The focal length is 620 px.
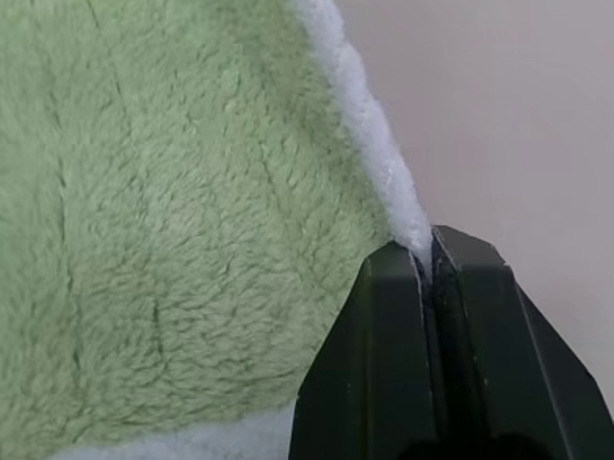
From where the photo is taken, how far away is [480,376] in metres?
0.061

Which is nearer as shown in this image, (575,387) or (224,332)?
(575,387)

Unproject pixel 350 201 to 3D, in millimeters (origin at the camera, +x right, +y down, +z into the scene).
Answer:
(7, -5, 96)

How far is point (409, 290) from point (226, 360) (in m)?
0.032

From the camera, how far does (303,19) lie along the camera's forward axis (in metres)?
0.101

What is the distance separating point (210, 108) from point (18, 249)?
0.120 ft

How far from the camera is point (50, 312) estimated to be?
9.3cm

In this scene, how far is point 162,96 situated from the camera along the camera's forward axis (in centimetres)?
10.7

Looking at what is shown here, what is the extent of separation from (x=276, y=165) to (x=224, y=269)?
19mm

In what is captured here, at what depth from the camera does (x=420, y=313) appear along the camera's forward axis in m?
0.069

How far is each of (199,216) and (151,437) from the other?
3.3cm

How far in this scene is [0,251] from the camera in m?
0.097

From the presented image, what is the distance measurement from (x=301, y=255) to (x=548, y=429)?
4.8 cm

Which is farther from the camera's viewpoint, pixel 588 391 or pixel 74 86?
pixel 74 86

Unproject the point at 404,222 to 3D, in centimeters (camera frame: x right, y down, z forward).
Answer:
(1.3, -0.1, 8.3)

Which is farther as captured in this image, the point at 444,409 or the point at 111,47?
the point at 111,47

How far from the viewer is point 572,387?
62 mm

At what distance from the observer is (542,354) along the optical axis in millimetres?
65

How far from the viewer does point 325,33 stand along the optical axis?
9.9 centimetres

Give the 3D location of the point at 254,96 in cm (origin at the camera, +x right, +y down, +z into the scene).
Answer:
(-0.9, -2.2, 10.3)
